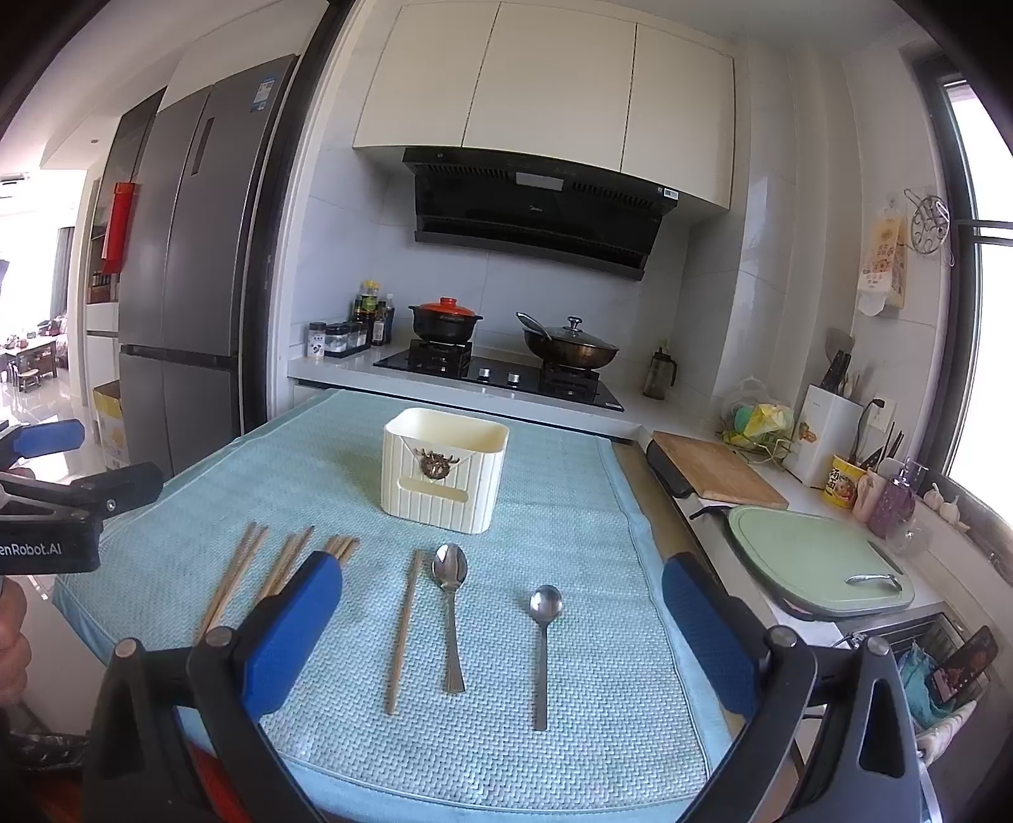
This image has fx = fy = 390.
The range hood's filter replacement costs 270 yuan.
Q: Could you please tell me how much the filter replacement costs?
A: 270 yuan
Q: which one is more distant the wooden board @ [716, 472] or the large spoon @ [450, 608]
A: The wooden board
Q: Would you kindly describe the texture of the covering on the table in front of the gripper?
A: It has a woven, basket-like texture.
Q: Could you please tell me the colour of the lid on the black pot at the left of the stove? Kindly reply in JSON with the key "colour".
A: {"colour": "orange-red"}
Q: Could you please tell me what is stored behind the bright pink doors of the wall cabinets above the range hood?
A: The wall cabinet doors are actually cream rather than bright pink, and they are closed, so the contents can't be seen.
